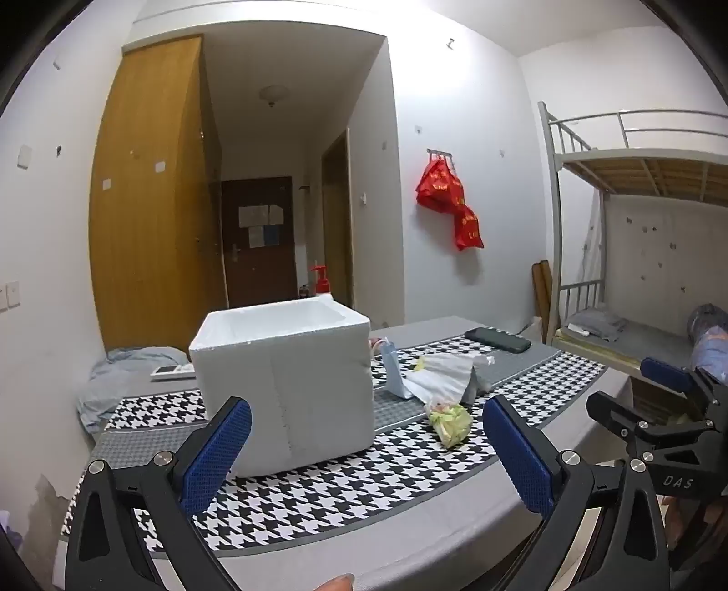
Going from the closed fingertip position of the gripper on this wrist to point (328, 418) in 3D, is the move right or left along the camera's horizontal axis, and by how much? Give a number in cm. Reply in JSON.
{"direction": "left", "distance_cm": 3.9}

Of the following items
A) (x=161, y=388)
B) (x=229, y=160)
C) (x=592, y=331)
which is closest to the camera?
(x=161, y=388)

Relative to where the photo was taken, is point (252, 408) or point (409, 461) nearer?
point (252, 408)

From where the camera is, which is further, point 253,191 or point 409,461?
point 253,191

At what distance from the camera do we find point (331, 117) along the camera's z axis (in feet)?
7.795

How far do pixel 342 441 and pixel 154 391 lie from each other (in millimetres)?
422

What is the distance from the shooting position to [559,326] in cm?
168.2

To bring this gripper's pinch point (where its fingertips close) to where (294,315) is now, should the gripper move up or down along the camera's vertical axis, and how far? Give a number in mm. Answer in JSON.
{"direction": "up", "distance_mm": 36}

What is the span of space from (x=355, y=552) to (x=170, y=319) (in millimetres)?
1509

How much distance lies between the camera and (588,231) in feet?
5.734

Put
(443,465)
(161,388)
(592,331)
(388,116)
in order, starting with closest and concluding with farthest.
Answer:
(443,465) < (161,388) < (592,331) < (388,116)

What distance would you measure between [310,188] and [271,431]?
11.899 feet

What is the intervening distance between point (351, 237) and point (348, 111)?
1.180 meters

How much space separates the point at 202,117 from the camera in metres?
1.527

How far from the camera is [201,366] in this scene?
8.47 inches

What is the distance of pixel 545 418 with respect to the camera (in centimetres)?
32.4

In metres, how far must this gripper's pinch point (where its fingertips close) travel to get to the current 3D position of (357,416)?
0.181

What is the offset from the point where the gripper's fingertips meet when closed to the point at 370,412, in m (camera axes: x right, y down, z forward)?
(0.005, 0.072, 0.170)

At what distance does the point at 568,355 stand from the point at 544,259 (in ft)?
7.127

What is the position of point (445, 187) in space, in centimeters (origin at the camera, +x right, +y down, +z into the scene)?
(46.0, -74.5, 145.9)

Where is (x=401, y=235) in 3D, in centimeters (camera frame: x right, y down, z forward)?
(21.0, -47.7, 159.3)

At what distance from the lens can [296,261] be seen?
12.903 feet

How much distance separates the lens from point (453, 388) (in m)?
0.388

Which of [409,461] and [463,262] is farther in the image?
[463,262]

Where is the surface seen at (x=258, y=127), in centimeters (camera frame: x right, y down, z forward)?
(-135.4, -236.4, 273.9)

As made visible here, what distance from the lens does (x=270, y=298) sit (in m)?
3.886

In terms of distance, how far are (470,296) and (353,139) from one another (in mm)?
1565
